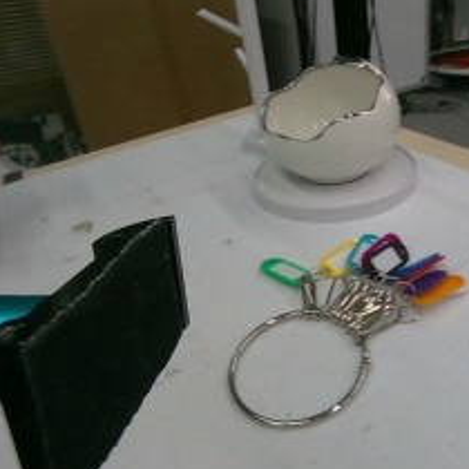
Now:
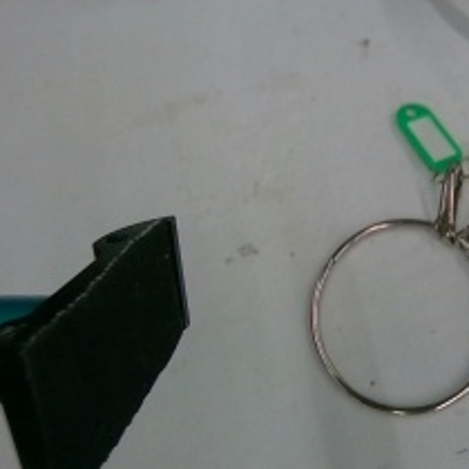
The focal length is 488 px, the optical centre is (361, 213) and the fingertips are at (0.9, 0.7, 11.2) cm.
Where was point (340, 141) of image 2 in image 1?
[225, 293]
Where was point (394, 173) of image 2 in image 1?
[267, 297]
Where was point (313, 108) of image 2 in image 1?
[201, 282]
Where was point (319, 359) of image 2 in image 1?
[247, 413]
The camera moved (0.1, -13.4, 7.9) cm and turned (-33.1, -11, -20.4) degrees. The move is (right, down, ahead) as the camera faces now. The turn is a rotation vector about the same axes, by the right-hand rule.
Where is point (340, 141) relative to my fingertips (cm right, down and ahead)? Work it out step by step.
Match in image 1: (225, 293)
Lens distortion: small
Corrected for the turn = (225, 293) rotated by (33.1, 11, 20.4) degrees = (347, -35)
Disparity in y = -35 - 141 = -176 px
Pixels from centre = -35 - 213 = -248 px
Depth = (focal length * move down - pixels from centre * move ahead) / disparity = (488 * (-13.4) - (-248) * 7.9) / (-176) = (-6539.2 - (-1959.2)) / (-176) = -4580 / (-176) = 26.0 cm
Right of the camera = (x - centre x) * depth / focal length = (340 - 361) * 26.0 / 488 = -1.1 cm
Down from the camera = (y - centre y) * depth / focal length = (141 - 213) * 26.0 / 488 = -3.8 cm
Offset = (right, down, depth) - fingertips = (-1.1, -3.8, 26.0) - (0.9, 0.7, 11.2) = (-2.0, -4.5, 14.8) cm
Is that point where the fingertips would close? no
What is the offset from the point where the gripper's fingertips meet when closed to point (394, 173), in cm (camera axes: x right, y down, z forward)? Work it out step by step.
Match in image 1: (267, 297)
Lens distortion: small
Corrected for the turn = (267, 297) rotated by (33.1, 11, 20.4) degrees = (387, -15)
Disparity in y = -15 - 173 = -188 px
Pixels from centre = -15 - 213 = -228 px
Depth = (focal length * move down - pixels from centre * move ahead) / disparity = (488 * (-13.4) - (-228) * 7.9) / (-188) = (-6539.2 - (-1801.2)) / (-188) = -4738 / (-188) = 25.2 cm
Right of the camera = (x - centre x) * depth / focal length = (394 - 361) * 25.2 / 488 = 1.7 cm
Down from the camera = (y - centre y) * depth / focal length = (173 - 213) * 25.2 / 488 = -2.1 cm
Offset = (right, down, depth) - fingertips = (1.7, -2.1, 25.2) - (0.9, 0.7, 11.2) = (0.8, -2.8, 14.0) cm
Is that point where the fingertips would close? no
